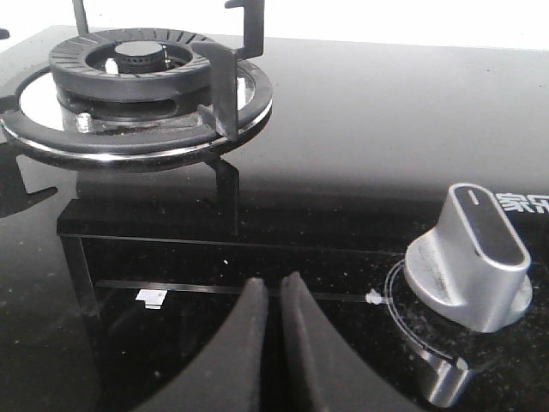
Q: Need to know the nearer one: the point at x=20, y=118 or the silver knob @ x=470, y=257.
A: The silver knob @ x=470, y=257 is closer.
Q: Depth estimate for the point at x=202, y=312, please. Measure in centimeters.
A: The camera is 16.1 cm from the point at x=202, y=312.
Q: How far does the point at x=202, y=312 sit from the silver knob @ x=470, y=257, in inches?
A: It comes to 3.8 in.
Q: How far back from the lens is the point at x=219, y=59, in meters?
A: The point at x=219, y=59 sits about 0.230 m away.
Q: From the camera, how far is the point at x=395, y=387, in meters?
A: 0.136 m from the camera.
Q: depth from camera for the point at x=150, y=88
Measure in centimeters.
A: Roughly 26.8 cm.
